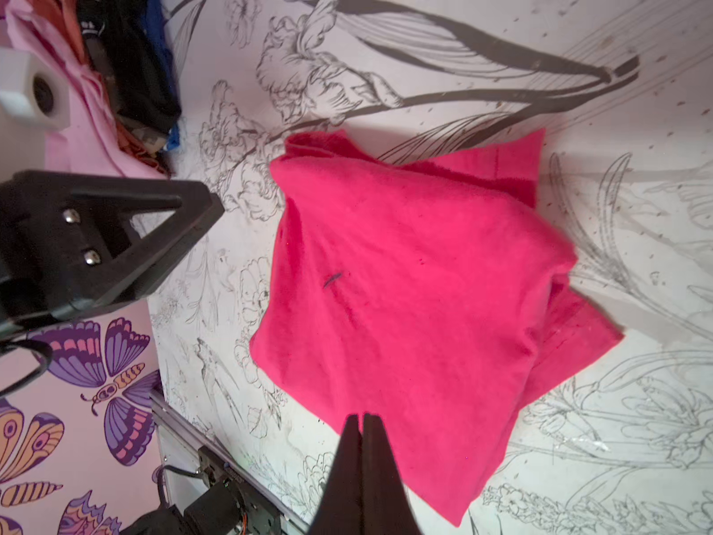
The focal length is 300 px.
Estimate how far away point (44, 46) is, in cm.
30.2
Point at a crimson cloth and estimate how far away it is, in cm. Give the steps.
Location: (427, 322)
Edges: (306, 407), (543, 137)
Span in pixels = sqrt((543 - 306)**2 + (407 - 137)**2) = 359 px
Physical span ~ 24.6 cm
Distance = focal length * physical span / span in pixels = 300 * 24.6 / 359 = 20.6 cm
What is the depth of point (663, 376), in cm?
15.3
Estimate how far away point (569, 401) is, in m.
0.18
